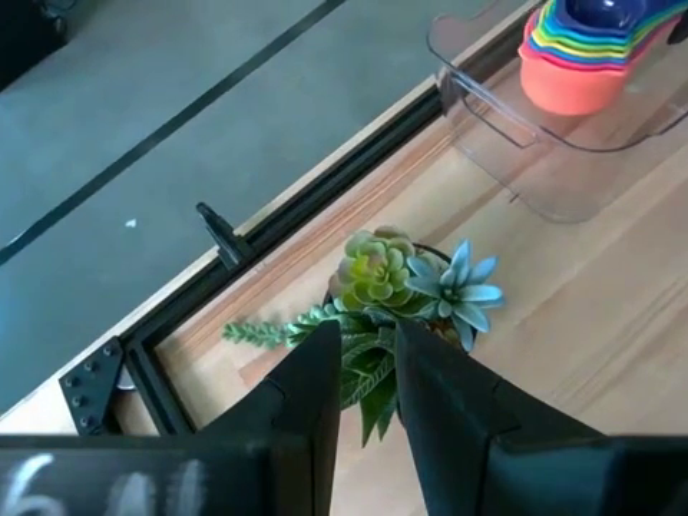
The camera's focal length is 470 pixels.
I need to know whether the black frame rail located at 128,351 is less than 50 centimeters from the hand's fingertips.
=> yes
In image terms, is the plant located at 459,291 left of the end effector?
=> no
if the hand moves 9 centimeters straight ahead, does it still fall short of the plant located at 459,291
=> yes
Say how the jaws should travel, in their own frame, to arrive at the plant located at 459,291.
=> right by 6.4 centimeters, down by 5.2 centimeters, forward by 14.9 centimeters
